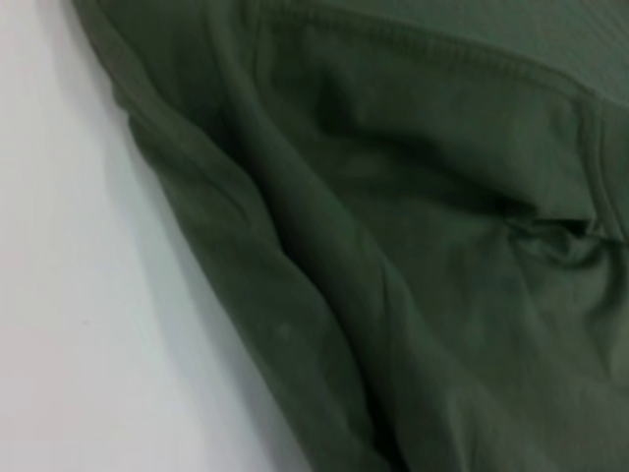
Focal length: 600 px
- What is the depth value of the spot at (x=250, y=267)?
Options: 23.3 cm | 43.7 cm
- 23.3 cm
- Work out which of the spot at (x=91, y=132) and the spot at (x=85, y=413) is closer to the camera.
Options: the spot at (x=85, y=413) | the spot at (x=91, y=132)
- the spot at (x=85, y=413)
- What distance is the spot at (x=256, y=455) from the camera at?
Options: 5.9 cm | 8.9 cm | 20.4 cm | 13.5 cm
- 20.4 cm
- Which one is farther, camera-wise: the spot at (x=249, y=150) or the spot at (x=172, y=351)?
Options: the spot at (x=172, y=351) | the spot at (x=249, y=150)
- the spot at (x=249, y=150)
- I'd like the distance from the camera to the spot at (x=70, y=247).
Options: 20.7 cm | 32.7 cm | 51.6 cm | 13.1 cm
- 20.7 cm
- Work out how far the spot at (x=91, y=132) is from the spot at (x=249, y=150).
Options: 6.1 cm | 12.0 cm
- 6.1 cm
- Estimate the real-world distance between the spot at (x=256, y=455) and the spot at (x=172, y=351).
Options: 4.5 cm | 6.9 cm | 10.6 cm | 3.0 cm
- 4.5 cm
